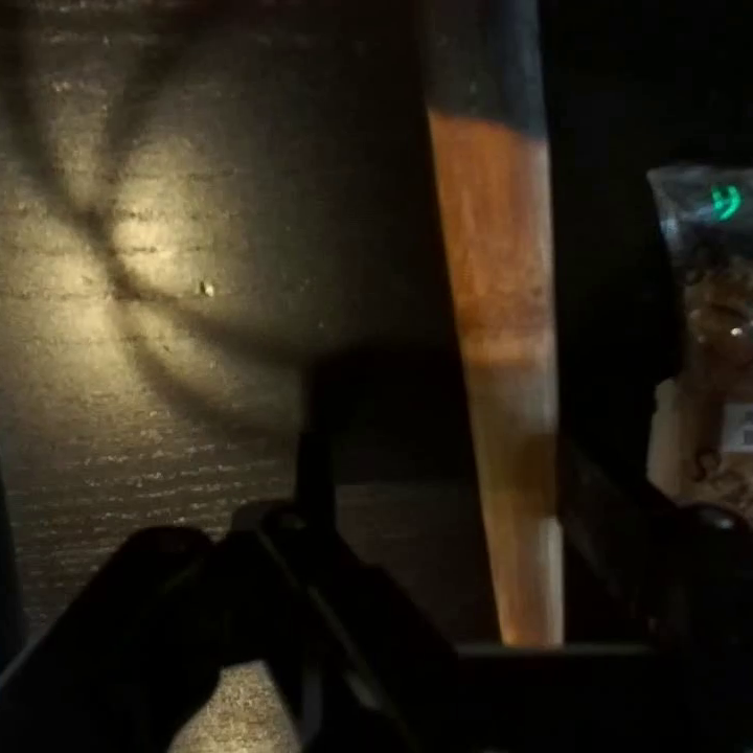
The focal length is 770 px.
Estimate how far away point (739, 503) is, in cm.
15.7
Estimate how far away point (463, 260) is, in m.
0.15
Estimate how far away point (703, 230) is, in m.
0.15
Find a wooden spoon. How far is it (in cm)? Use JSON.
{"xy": [501, 261], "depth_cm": 14.8}
